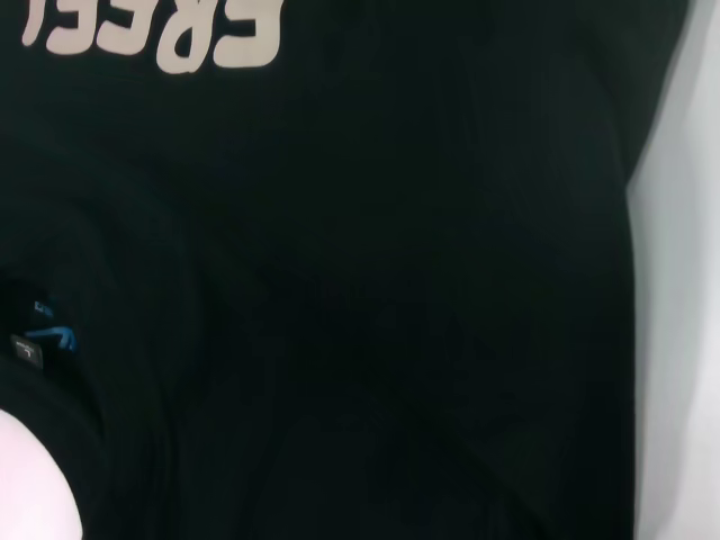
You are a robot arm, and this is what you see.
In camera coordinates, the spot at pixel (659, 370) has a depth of 191 millimeters.
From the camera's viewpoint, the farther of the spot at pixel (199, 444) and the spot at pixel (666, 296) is the spot at pixel (199, 444).
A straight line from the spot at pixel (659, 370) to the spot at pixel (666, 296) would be 21 millimeters long.
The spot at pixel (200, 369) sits 267 millimeters from the camera.
